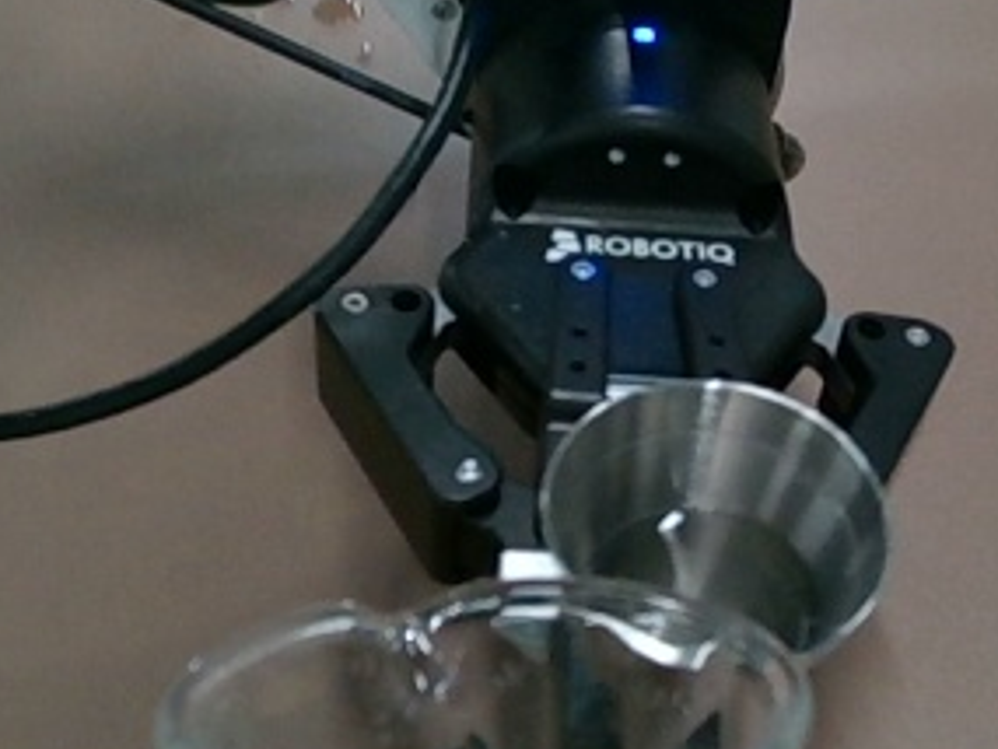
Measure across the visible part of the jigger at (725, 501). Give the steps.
True size ≈ 5.4 cm
Opposite edges: (564, 439), (884, 563)
Size in pixels = sqrt((884 - 564)^2 + (563 - 439)^2) = 343 px
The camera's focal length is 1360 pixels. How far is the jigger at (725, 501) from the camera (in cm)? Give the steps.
Distance from the camera = focal length * true size / size in pixels = 1360 * 5.4 / 343 = 21.4 cm
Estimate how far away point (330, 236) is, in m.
0.442
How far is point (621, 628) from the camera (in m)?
0.155
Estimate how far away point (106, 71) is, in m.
0.522
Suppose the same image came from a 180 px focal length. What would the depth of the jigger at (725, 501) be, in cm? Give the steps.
Distance from the camera = focal length * true size / size in pixels = 180 * 5.4 / 343 = 2.8 cm
